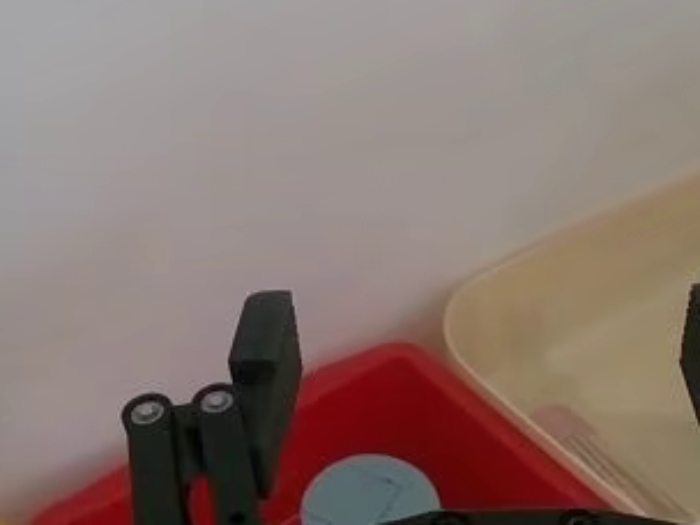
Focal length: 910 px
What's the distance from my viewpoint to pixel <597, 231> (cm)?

52.4 centimetres

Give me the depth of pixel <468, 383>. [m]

0.416 metres

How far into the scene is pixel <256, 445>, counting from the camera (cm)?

15.3 centimetres

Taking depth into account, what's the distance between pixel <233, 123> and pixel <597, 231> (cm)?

27.0 centimetres

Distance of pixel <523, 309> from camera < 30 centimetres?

nope

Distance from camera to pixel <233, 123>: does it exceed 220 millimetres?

yep

